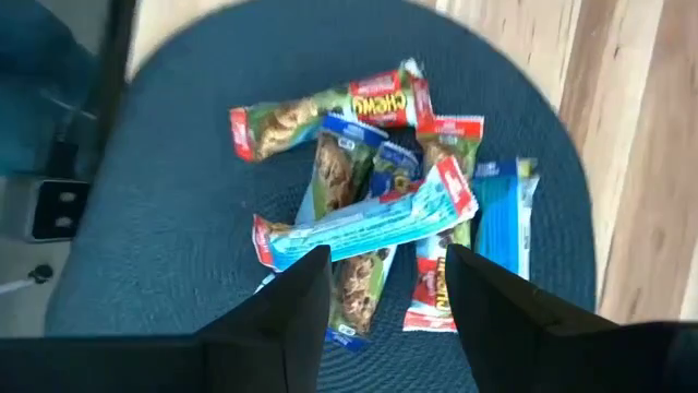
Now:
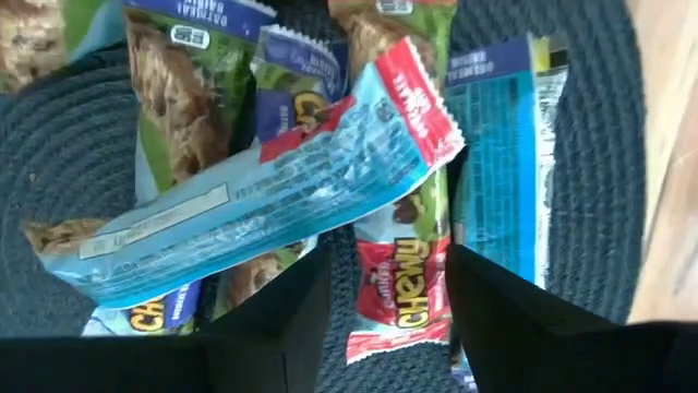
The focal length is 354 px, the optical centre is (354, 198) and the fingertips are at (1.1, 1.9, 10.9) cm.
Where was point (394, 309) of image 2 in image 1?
[434, 297]
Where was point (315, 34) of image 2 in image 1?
[407, 147]
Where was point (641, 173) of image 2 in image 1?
[592, 240]
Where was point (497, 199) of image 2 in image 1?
[497, 242]
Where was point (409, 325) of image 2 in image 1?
[442, 309]
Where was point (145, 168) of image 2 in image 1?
[310, 204]
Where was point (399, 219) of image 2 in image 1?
[441, 245]
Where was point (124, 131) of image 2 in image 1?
[296, 185]
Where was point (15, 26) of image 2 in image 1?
[273, 133]
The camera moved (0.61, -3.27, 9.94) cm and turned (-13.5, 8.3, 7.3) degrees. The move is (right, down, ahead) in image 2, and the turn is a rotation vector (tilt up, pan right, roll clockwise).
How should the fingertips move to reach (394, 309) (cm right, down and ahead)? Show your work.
In image 1: (434, 297)
Lens distortion: small
Corrected for the turn = (434, 297) rotated by (13.5, -8.3, -7.3) degrees = (386, 203)
Disparity in y = 203 − 309 = -106 px
Pixels from centre = 203 − 198 = 5 px
Depth = (focal length × move down − pixels from centre × move ahead) ÷ disparity = (354 × (-3.27) − 5 × 9.94) ÷ (-106) = (-1157.58 − 49.7) ÷ (-106) = -1207.28 ÷ (-106) = 11.4 cm
Right of the camera = (x − centre x) × depth ÷ focal length = (394 − 354) × 11.4 ÷ 354 = 1.3 cm
Down from the camera = (y − centre y) × depth ÷ focal length = (309 − 198) × 11.4 ÷ 354 = 3.6 cm
Offset = (right, down, depth) − fingertips = (1.3, 3.6, 11.4) − (1.1, 1.9, 10.9) = (0.2, 1.7, 0.5) cm
Between the fingers? no
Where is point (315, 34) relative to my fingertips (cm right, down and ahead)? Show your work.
In image 1: (407, 147)
Lens distortion: small
Corrected for the turn = (407, 147) rotated by (13.5, -8.3, -7.3) degrees = (344, 55)
Disparity in x = 344 − 315 = 29 px
Pixels from centre = 344 − 354 = -10 px
Depth = (focal length × move right − pixels from centre × move ahead) ÷ disparity = (354 × 0.61 − (-10) × 9.94) ÷ 29 = (215.94 − (-99.4)) ÷ 29 = 315.34 ÷ 29 = 10.9 cm
Right of the camera = (x − centre x) × depth ÷ focal length = (315 − 354) × 10.9 ÷ 354 = -1.2 cm
Down from the camera = (y − centre y) × depth ÷ focal length = (34 − 198) × 10.9 ÷ 354 = -5.0 cm
Offset = (right, down, depth) − fingertips = (-1.2, -5.0, 10.9) − (1.1, 1.9, 10.9) = (-2.3, -6.9, 0.0) cm
Between the fingers? no
